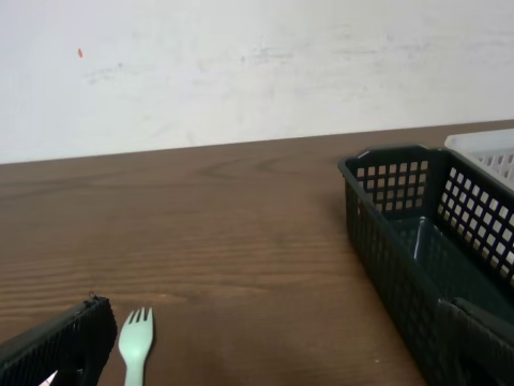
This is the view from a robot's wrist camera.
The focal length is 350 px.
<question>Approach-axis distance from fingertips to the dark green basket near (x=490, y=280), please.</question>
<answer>17.7 cm</answer>
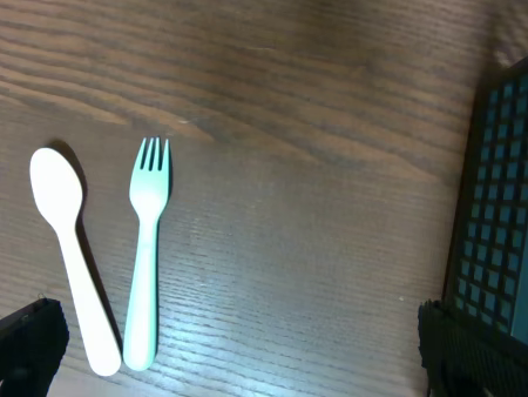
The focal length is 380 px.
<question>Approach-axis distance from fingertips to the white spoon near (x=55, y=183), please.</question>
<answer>16.2 cm</answer>
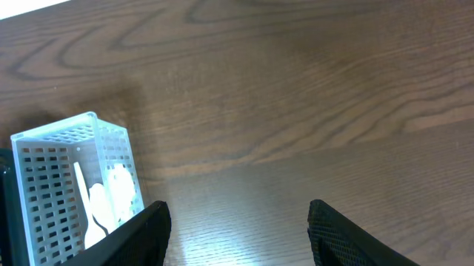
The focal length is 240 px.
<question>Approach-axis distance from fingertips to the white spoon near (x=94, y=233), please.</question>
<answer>20.1 cm</answer>
